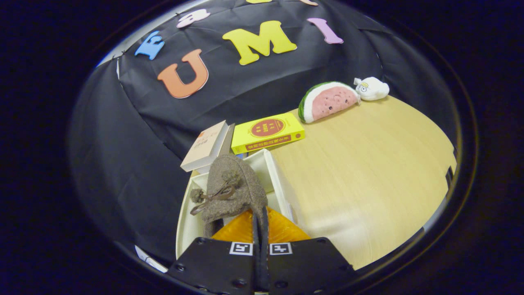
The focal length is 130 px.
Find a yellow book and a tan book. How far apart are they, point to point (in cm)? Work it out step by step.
Yellow book: at (268, 132), depth ~ 48.1 cm
Tan book: at (206, 146), depth ~ 48.0 cm
Gap in the image plane ~ 24.7 cm
Depth gap = 48.1 - 48.0 = 0.1 cm
Distance = sqrt(gap in the image plane**2 + depth gap**2) = sqrt(24.7**2 + 0.1**2) = 24.7 cm
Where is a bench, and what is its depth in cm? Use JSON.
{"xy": [368, 172], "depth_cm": 24.9}
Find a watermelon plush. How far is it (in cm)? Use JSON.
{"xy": [327, 101], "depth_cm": 44.7}
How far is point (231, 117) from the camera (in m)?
0.775
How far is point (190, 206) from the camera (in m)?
0.204
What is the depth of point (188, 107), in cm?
68.6
